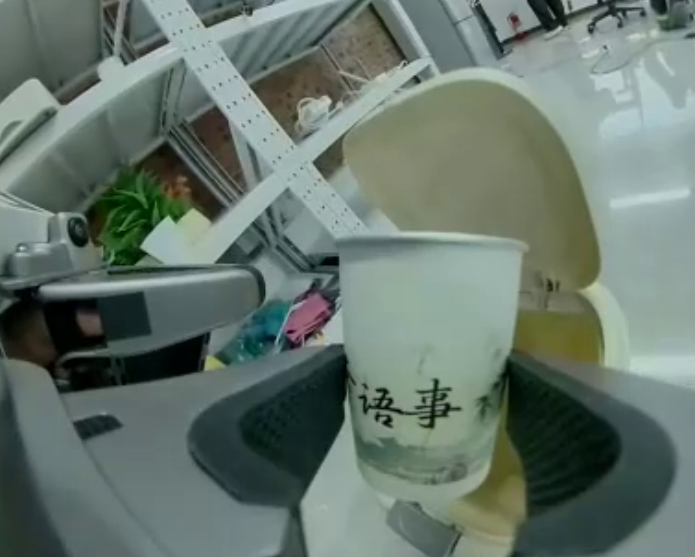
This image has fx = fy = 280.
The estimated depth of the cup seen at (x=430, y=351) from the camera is 77mm.
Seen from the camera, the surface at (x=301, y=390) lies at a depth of 81mm.
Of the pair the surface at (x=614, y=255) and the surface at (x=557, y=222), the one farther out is the surface at (x=614, y=255).
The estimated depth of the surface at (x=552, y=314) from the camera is 230mm.
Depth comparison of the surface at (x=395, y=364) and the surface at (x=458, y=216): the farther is the surface at (x=458, y=216).
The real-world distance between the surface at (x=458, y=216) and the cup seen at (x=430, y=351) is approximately 175mm.
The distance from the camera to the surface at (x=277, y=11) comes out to 625mm.
